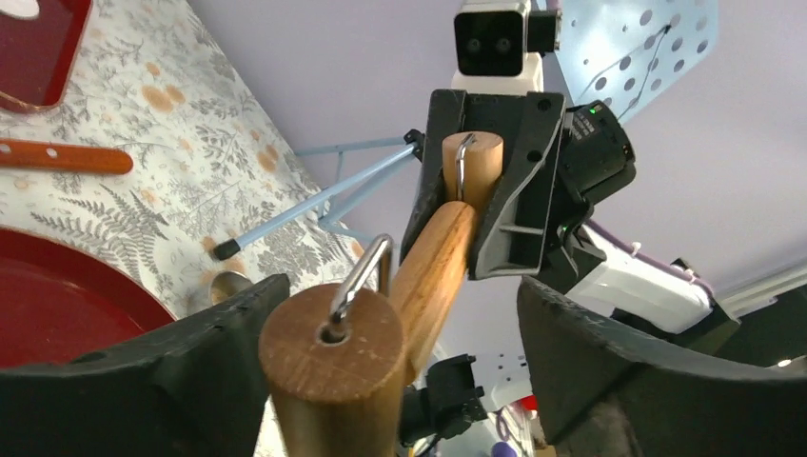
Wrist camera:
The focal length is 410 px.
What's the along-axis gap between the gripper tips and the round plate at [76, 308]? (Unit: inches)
The round plate at [76, 308]: 2.9 inches.
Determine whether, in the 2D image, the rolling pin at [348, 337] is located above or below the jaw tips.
The rolling pin at [348, 337] appears below the jaw tips in the 2D image.
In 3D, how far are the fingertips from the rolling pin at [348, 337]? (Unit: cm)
Around 6.8 centimeters to the rolling pin at [348, 337].
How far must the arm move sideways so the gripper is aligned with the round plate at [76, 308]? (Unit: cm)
Estimate: 25.2 centimeters to the left.
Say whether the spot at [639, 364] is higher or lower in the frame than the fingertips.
In the frame, the spot at [639, 364] appears lower than the fingertips.
